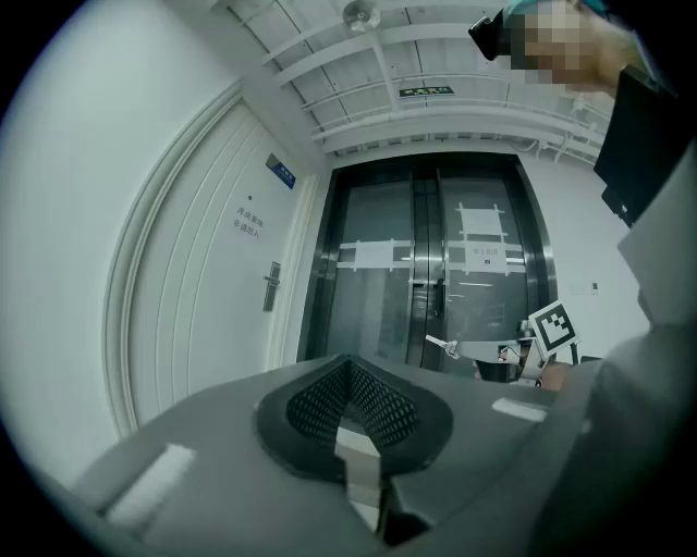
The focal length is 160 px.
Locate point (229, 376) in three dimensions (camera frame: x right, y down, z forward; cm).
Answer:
(-68.1, 58.7, 72.6)

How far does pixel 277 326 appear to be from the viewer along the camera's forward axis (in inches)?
40.94

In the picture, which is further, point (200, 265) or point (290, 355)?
point (290, 355)

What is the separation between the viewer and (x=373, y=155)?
4.796 ft

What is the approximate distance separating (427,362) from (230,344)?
1.22 metres

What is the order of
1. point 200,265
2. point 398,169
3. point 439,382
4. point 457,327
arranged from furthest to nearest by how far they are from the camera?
point 398,169, point 457,327, point 200,265, point 439,382

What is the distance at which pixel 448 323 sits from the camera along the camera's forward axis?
0.95 metres

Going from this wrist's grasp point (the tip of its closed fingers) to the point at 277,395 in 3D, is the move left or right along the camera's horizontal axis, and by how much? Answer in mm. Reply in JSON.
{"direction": "left", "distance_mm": 39}

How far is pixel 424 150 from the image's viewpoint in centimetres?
124.9

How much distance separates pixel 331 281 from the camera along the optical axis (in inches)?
55.55

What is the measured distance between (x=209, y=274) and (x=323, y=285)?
898 mm

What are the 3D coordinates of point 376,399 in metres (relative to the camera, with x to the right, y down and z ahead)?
(0.015, 0.066, 0.073)

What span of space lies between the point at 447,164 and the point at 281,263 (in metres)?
1.68

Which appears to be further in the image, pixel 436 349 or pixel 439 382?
pixel 436 349

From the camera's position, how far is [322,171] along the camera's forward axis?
4.727 ft

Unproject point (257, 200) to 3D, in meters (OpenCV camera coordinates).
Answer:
(-0.552, -0.453, 0.874)

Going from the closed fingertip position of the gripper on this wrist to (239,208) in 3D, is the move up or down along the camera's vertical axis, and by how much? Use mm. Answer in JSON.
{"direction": "up", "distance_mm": 422}

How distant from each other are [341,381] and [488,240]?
4.543 feet

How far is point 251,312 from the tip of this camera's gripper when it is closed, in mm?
998

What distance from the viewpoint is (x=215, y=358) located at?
0.67 metres

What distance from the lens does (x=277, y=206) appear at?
1.02 meters

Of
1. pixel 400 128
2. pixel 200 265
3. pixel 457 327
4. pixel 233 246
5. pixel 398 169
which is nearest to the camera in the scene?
pixel 200 265

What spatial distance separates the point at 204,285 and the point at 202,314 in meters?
0.14

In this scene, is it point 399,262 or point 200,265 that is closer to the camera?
point 200,265

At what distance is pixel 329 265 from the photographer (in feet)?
4.77

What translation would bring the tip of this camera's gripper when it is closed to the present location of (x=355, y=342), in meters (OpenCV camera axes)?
(0.048, 0.470, 1.105)

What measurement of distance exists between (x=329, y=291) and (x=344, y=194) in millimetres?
1002
